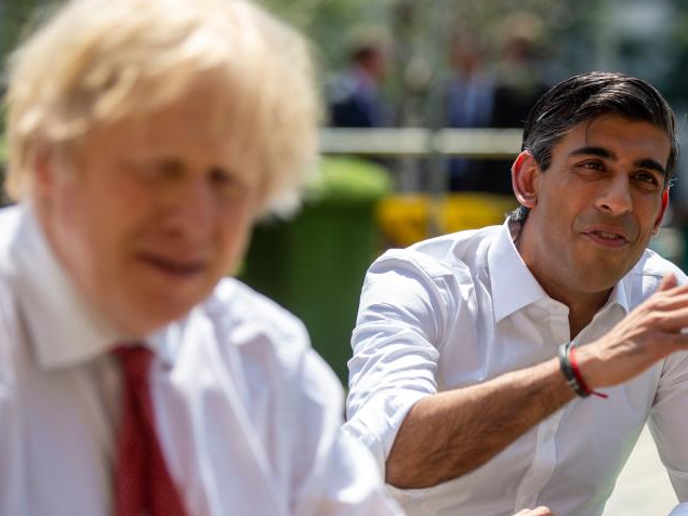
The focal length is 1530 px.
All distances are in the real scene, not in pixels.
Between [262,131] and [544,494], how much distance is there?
1493 millimetres

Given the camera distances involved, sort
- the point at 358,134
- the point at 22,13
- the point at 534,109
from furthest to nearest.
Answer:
the point at 22,13, the point at 358,134, the point at 534,109

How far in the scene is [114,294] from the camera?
5.16 feet

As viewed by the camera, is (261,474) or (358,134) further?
(358,134)

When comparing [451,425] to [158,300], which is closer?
[158,300]

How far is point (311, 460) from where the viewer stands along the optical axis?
179 cm

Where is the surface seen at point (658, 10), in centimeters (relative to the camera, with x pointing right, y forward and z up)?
(1058, 5127, 835)

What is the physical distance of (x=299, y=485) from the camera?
1.78 meters

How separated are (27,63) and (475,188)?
11.5 metres

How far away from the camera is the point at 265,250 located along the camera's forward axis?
31.8 feet

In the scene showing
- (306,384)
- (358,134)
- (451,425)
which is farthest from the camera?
(358,134)

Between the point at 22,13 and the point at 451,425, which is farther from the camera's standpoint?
the point at 22,13

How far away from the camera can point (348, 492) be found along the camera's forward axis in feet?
5.96

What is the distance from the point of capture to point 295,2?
29.6 meters

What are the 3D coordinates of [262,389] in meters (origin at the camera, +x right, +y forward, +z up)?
(-0.09, 1.77, -0.15)

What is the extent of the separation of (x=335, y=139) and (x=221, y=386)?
11.3 metres

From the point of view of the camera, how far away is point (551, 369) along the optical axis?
2417mm

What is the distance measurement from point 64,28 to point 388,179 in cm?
1019

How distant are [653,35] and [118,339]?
49880 millimetres

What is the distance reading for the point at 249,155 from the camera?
5.31 ft

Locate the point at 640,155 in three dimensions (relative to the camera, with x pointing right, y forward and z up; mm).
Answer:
(574, 2942, 199)

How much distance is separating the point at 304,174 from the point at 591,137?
131 centimetres

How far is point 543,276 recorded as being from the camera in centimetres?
304
